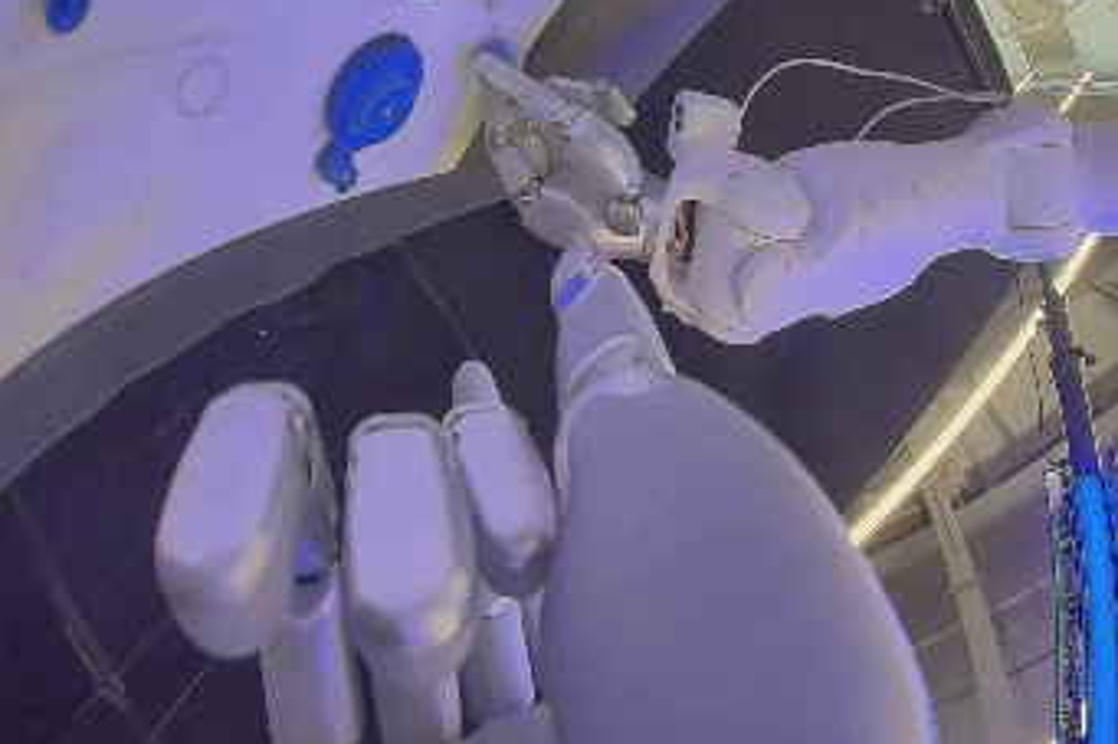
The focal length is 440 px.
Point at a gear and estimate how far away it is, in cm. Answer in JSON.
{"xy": [368, 86], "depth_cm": 18.3}
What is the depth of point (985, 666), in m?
1.62
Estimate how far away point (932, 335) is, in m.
1.11
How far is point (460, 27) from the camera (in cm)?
22.3
